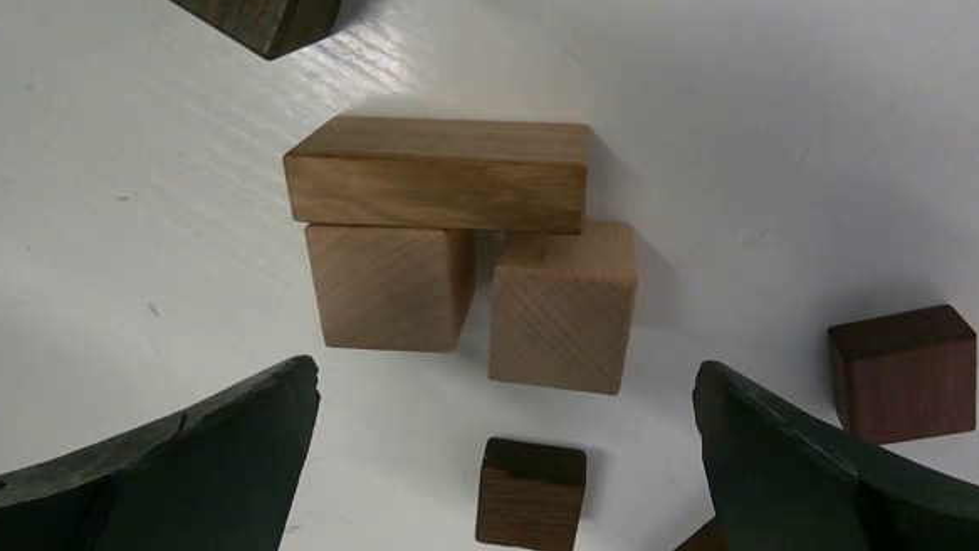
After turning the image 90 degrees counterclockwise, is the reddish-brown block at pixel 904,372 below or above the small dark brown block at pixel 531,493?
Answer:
above
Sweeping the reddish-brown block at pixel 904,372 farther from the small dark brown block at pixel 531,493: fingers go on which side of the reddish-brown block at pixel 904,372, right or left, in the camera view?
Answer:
left
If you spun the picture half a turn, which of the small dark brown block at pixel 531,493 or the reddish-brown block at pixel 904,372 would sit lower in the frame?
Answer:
the reddish-brown block
